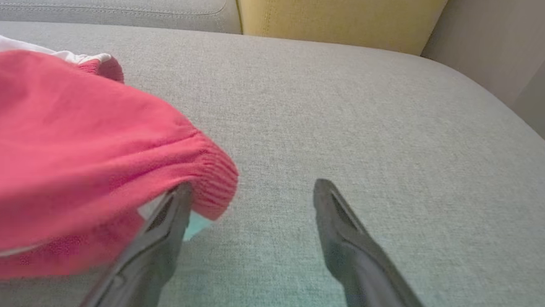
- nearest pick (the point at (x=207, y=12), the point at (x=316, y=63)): the point at (x=316, y=63)
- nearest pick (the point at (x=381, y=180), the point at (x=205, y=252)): the point at (x=205, y=252)
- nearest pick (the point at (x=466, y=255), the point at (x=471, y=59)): the point at (x=466, y=255)
